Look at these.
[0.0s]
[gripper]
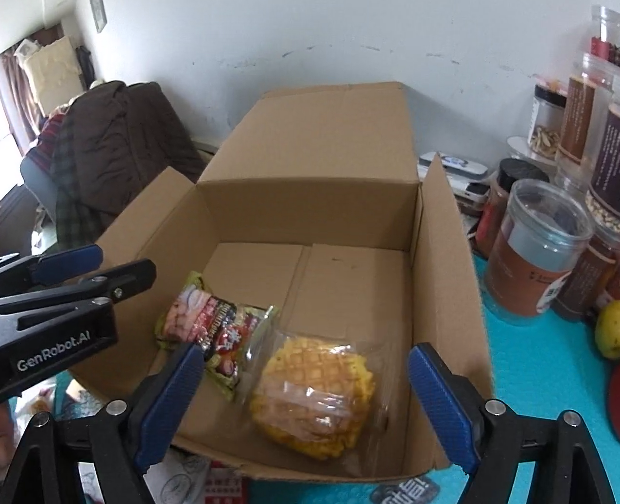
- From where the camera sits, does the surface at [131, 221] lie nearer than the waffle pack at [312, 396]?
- no
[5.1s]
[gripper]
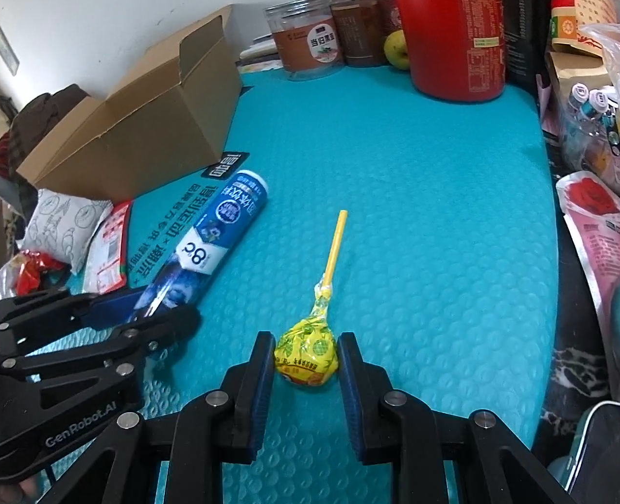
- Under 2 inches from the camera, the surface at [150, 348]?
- no
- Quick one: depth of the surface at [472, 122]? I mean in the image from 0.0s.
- Roughly 13.7 inches.
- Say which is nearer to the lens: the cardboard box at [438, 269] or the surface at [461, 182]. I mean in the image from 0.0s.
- The cardboard box at [438, 269] sits closer.
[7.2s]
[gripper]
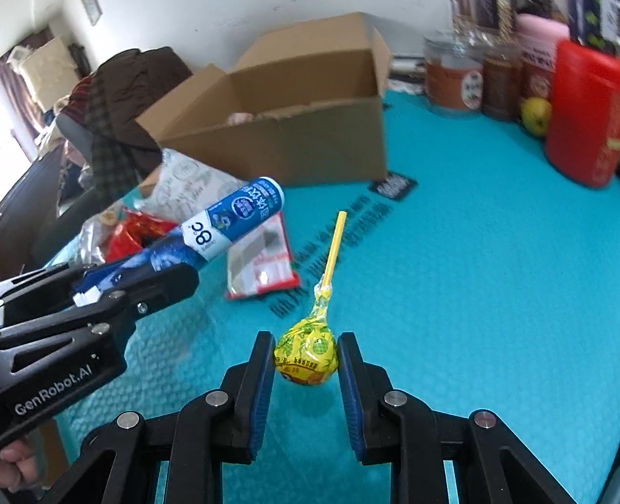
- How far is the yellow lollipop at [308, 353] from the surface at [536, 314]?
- They're about 6.4 inches apart.
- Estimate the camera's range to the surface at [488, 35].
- Around 9.8 inches.
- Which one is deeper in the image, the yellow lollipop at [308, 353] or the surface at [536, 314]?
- The surface at [536, 314] is further away.
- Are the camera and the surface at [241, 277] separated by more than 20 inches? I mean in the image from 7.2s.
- no
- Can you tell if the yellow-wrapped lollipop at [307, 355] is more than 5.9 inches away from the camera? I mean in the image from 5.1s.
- no
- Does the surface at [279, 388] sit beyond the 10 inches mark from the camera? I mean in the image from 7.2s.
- no
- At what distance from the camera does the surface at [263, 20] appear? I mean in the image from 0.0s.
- I'd say 18.8 inches.
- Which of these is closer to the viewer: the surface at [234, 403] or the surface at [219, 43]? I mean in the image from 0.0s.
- The surface at [234, 403] is the nearer one.
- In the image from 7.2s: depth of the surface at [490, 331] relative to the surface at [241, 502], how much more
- Looks like 1.5 inches.
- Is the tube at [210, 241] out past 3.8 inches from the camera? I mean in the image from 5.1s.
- yes
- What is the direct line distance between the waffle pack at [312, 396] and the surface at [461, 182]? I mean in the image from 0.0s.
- About 12.4 inches.
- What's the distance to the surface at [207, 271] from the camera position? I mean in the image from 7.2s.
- The camera is 9.8 inches from the surface at [207, 271].
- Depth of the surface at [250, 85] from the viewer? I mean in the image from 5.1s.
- Approximately 15.2 inches.
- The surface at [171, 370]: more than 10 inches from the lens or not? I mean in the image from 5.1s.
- no
